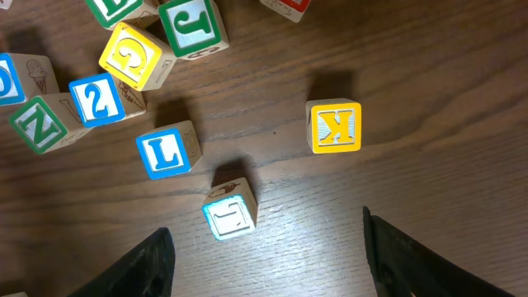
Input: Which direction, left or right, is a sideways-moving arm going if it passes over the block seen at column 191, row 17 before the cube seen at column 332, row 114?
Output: right
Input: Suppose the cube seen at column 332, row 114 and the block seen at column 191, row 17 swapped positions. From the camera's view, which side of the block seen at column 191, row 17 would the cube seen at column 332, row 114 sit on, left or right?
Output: left
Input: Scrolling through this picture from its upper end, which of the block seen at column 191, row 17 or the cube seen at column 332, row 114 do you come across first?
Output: the block
